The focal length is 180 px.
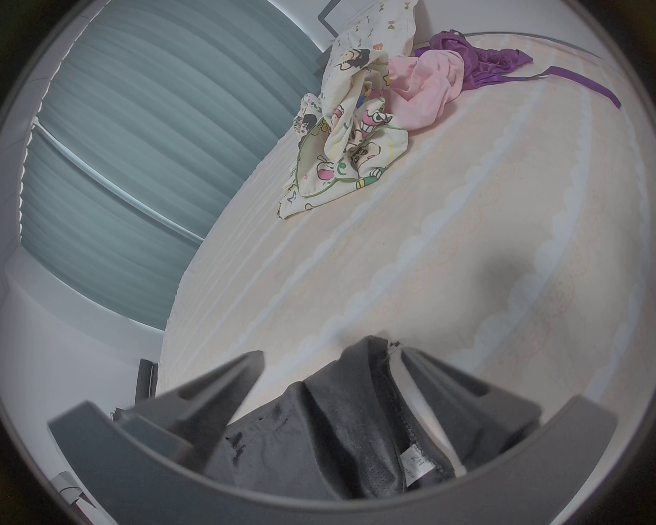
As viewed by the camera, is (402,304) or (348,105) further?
(348,105)

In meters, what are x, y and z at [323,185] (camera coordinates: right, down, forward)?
(-0.005, -0.104, 0.226)

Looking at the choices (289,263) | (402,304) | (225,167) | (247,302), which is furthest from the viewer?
(225,167)

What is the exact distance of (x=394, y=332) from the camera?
108 millimetres

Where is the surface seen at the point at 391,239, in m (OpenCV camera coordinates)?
(0.053, -0.020, 0.141)

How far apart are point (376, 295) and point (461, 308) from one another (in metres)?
0.06

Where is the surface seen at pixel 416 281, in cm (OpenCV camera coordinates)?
(6.1, 1.3, 11.3)

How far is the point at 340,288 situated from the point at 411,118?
21.1 centimetres

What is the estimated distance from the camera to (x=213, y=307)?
0.35 m

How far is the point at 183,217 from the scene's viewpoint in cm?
120.0

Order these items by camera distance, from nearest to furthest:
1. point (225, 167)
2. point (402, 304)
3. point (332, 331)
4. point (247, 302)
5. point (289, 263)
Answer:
point (402, 304), point (332, 331), point (289, 263), point (247, 302), point (225, 167)

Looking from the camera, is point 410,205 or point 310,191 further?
point 310,191

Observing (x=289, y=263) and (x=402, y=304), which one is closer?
(x=402, y=304)

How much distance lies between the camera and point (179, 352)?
438 millimetres

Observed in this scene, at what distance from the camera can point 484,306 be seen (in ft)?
0.26

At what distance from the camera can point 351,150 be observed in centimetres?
18.5

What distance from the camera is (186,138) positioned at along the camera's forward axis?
87.9 cm

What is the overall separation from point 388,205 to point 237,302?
0.879 ft

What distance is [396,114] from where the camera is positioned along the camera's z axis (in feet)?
0.55

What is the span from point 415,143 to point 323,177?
126 mm

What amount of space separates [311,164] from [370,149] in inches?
3.22

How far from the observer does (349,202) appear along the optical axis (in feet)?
0.65

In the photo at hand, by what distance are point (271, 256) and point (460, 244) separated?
0.781 feet
